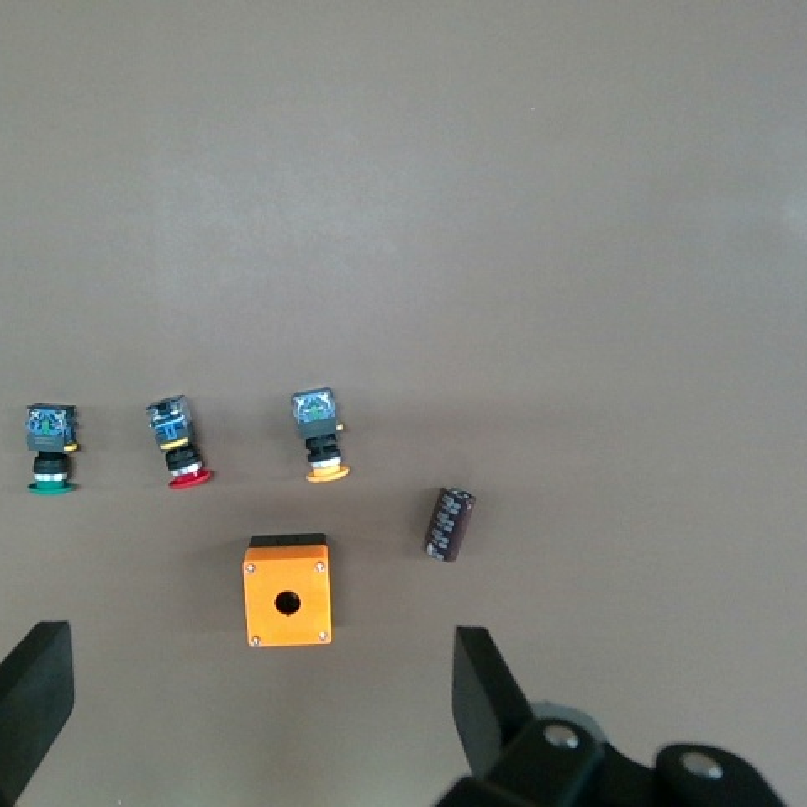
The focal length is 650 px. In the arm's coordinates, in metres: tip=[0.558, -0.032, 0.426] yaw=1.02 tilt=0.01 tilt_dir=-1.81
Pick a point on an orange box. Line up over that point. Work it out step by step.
Orange box: at (286, 567)
Spot straight below the gripper: (301, 419)
Gap right in the image ~ -0.014 m
Gap up in the image ~ -0.121 m
Image right, in the arm's axes = (cos(yaw), sin(yaw)) = (cos(1.02), sin(1.02)) = (0.523, 0.852)
Image up, in the arm's axes = (-sin(yaw), cos(yaw)) = (-0.852, 0.523)
Move = gap right * image right + gap up * image up = -0.014 * (0.523, 0.852) + (-0.121) * (-0.852, 0.523) = (0.096, -0.075) m
Goal = tip + move = (0.558, -0.032) + (0.096, -0.075) = (0.654, -0.107) m
Distance to move = sqrt(0.096**2 + (-0.075)**2) = 0.122 m
Lined up already (within 0.02 m)? 0.122 >= 0.02, so no
